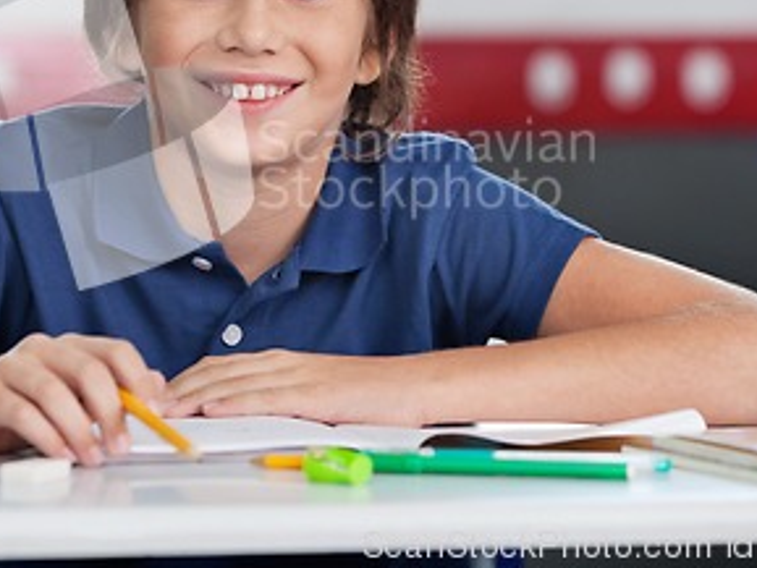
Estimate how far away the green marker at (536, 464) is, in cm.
124.0
